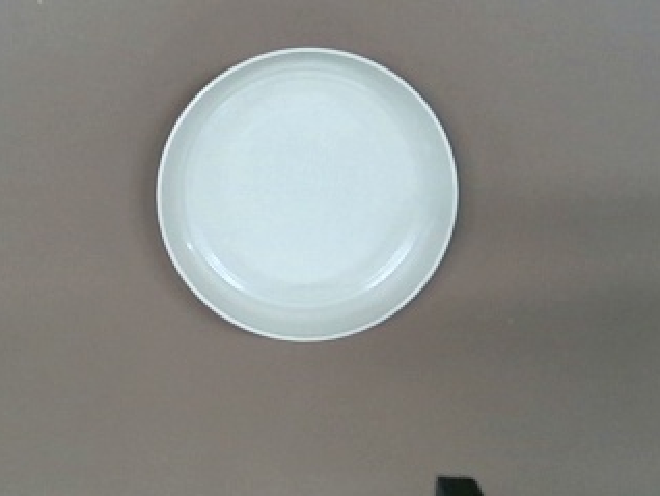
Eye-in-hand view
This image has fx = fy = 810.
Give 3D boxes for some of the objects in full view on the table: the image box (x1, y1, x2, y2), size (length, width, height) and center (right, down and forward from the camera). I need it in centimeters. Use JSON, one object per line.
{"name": "white plate", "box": [158, 48, 459, 340], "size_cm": [19.3, 19.3, 1.8], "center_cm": [-1.6, -3.4, 54.4]}

